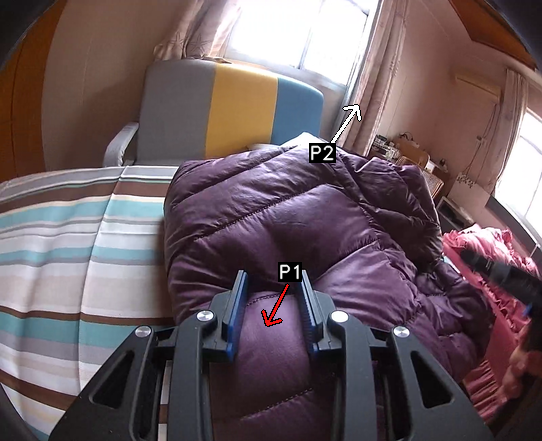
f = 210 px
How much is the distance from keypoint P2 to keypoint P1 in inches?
70.5

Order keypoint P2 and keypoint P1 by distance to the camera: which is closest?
keypoint P1

